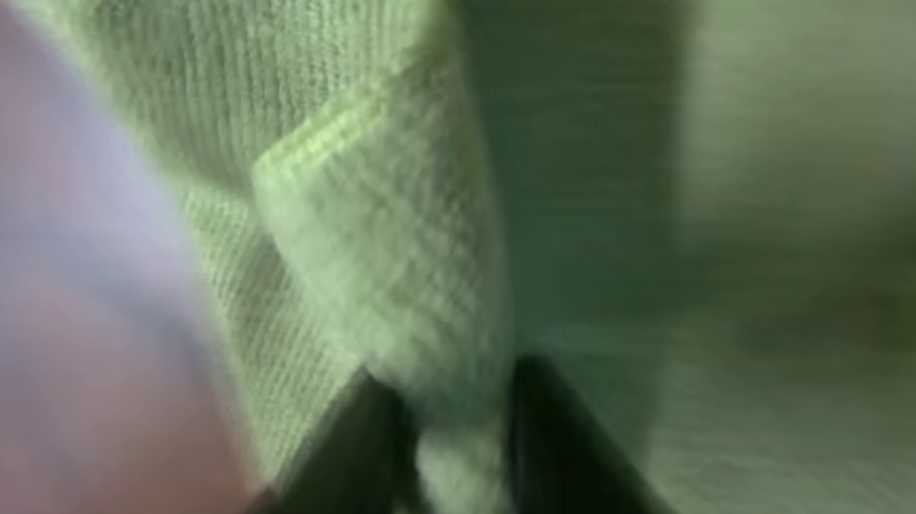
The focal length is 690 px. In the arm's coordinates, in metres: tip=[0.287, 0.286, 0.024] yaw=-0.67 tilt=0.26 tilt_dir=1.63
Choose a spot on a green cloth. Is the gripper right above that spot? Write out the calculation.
Green cloth: at (671, 130)
Where the gripper would land: (440, 410)
Gap right in the picture ~ 0.032 m
Gap up in the picture ~ 0.035 m
Picture right, in the arm's axes = (cos(yaw), sin(yaw)) = (cos(-0.67), sin(-0.67)) = (0.784, -0.621)
Picture up, in the arm's axes = (-sin(yaw), cos(yaw)) = (0.621, 0.784)
Move = gap right * picture right + gap up * picture up = 0.032 * (0.784, -0.621) + 0.035 * (0.621, 0.784) = (0.047, 0.008) m
Target = tip + move = (0.287, 0.286) + (0.047, 0.008) = (0.334, 0.294) m
Distance to move = sqrt(0.047**2 + 0.008**2) = 0.048 m
Lined up (within 0.02 m)? 0.048 >= 0.02, so no
